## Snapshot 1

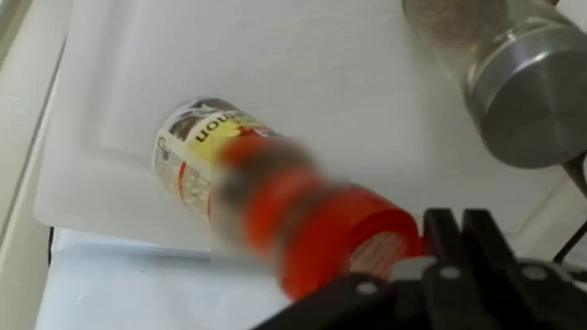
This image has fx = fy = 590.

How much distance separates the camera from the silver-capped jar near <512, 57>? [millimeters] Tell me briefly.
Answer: Roughly 165 mm.
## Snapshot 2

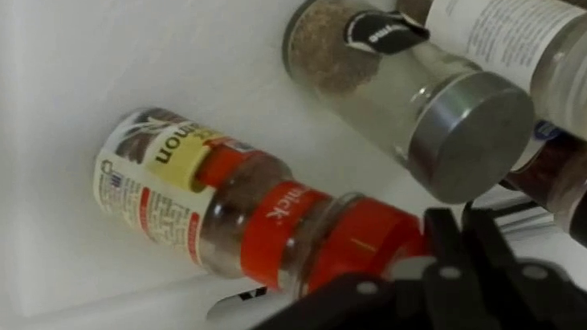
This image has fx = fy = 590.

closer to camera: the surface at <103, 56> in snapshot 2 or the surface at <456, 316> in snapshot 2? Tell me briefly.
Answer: The surface at <456, 316> in snapshot 2 is nearer the lens.
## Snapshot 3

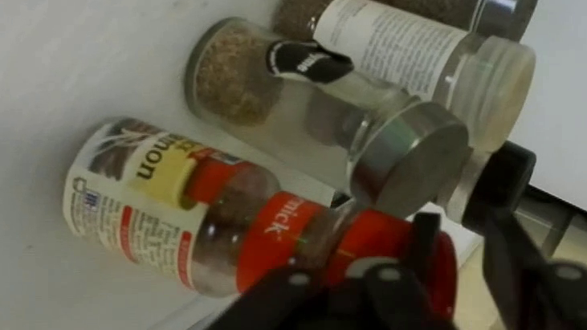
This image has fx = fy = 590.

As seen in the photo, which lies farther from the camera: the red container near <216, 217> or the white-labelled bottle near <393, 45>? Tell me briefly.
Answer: The white-labelled bottle is the more distant one.
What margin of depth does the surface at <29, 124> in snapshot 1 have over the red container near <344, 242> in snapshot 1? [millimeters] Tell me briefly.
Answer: My estimate is 392 mm.
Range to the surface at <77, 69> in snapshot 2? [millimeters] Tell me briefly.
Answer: Around 204 mm.
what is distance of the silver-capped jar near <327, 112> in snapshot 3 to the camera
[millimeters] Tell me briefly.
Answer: Around 193 mm.
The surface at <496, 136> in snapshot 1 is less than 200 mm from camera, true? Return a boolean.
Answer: True
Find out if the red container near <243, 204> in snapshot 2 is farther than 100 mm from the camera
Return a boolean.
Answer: True
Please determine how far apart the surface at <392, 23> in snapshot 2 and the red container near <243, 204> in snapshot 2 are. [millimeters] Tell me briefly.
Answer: About 84 mm apart.
